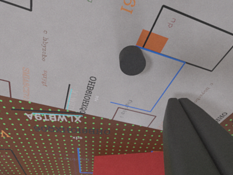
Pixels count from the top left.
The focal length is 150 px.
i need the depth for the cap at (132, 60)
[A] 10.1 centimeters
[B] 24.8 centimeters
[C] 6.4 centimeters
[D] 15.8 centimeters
A
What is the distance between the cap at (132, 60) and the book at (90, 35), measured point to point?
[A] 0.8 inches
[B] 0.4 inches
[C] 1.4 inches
C
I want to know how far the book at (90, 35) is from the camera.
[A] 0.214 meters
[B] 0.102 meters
B
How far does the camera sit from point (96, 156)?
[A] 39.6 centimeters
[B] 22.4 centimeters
B
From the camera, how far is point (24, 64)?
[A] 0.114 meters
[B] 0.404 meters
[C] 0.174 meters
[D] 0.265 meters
A
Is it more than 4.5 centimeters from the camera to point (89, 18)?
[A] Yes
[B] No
A
